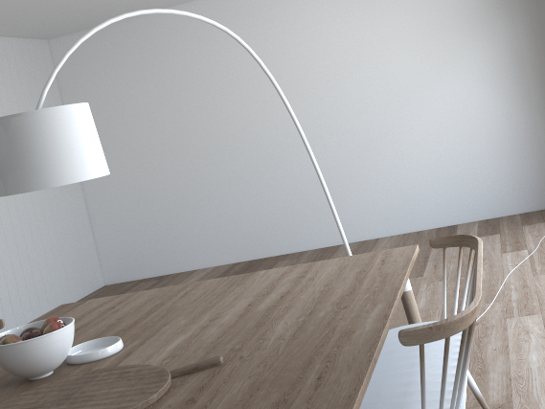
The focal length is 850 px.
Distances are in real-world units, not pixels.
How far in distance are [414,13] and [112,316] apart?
556 cm

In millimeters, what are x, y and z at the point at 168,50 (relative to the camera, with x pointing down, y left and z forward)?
(-1661, 1129, 9037)

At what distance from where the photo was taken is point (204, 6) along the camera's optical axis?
8859 millimetres

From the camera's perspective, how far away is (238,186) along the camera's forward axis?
9076 millimetres

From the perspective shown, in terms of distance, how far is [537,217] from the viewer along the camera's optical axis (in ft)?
26.2

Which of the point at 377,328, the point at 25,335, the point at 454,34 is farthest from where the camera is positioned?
the point at 454,34

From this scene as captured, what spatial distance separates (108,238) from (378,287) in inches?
264

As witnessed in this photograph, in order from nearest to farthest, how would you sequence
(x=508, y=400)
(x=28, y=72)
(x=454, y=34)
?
(x=508, y=400), (x=454, y=34), (x=28, y=72)

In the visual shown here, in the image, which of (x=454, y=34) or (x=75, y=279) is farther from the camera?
(x=75, y=279)

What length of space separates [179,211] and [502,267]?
404 cm

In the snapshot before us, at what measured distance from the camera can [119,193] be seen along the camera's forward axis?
943 centimetres

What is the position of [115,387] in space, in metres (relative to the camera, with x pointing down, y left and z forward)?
(0.55, 0.48, 2.59)

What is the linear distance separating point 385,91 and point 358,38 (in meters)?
0.60

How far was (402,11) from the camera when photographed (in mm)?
8373

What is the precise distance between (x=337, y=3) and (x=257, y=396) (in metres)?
6.77

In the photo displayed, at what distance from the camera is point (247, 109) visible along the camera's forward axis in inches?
351

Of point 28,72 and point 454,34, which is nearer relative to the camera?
point 454,34

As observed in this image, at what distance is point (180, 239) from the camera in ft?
30.6

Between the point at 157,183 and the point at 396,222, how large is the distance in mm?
2634

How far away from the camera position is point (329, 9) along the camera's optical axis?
337 inches

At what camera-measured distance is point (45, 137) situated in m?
3.06

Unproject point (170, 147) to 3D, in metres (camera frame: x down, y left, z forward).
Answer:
(-0.63, 1.11, 9.19)
